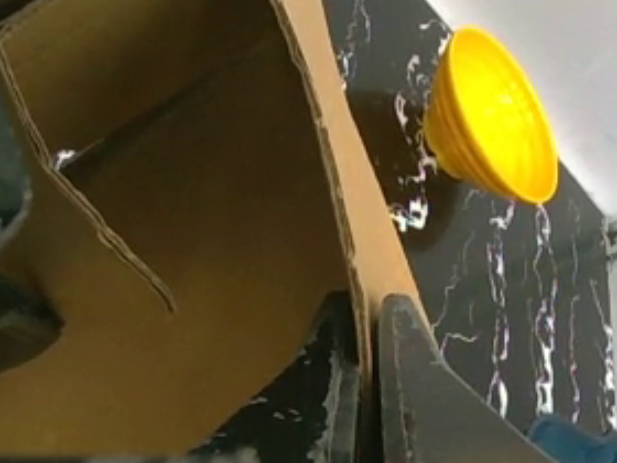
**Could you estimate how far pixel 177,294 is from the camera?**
Somewhere near 17.3 centimeters.

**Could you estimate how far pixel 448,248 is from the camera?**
Somewhere near 54.2 centimeters.

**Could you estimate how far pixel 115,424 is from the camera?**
Somewhere near 17.2 centimeters.

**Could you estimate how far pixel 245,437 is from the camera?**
Somewhere near 8.8 centimeters.

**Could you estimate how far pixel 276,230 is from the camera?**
Somewhere near 16.5 centimeters.

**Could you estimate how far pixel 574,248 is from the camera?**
Somewhere near 69.6 centimeters.

